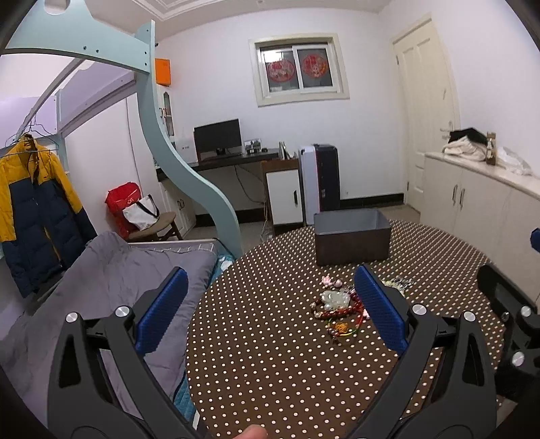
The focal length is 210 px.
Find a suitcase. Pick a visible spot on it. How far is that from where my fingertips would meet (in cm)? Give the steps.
Where the fingertips would meet: at (270, 263), depth ~ 13.1 cm
Suitcase: at (319, 163), depth ~ 169.7 cm
Forward = object depth - fingertip depth = 169.7 - 13.1 = 156.6 cm
Right of the fingertips ~ 40.9 cm
Down from the fingertips ~ -41.3 cm
Distance = sqrt(forward**2 + right**2 + down**2) = sqrt(156.6**2 + 40.9**2 + (-41.3)**2) = 167.0 cm
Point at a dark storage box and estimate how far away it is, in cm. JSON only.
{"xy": [347, 236], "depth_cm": 33.5}
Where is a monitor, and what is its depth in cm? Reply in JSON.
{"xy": [222, 134], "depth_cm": 205.4}
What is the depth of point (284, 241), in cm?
47.2
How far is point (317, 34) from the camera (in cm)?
170.0
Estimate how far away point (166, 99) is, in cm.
190.3
